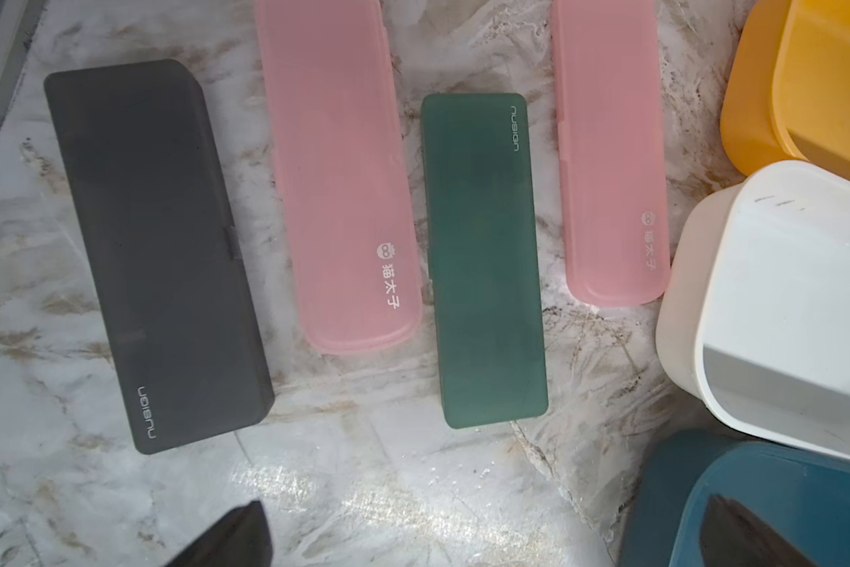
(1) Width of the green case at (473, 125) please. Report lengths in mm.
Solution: about 69 mm
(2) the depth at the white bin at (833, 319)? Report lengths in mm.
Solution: about 366 mm
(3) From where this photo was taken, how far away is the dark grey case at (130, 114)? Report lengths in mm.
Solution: about 241 mm
